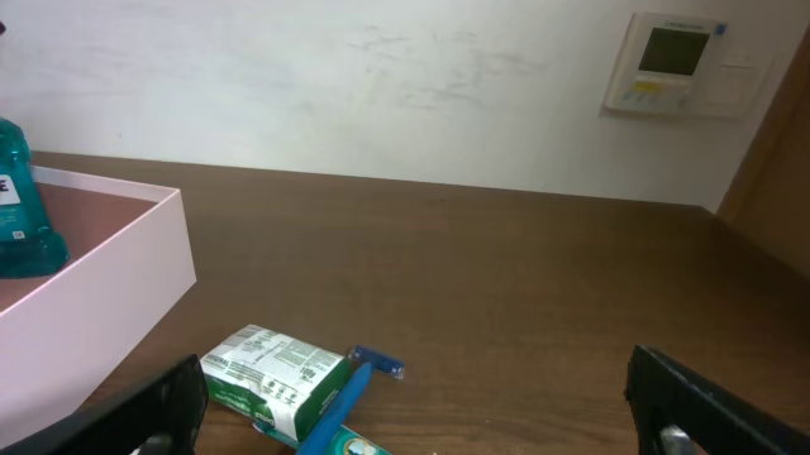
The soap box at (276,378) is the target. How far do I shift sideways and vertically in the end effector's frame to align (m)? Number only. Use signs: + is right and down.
[-0.076, 0.116]
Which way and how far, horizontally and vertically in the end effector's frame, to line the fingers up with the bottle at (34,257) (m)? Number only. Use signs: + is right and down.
[-0.309, 0.094]
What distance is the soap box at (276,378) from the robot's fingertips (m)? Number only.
0.180
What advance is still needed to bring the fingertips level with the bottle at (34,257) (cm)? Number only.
22.5
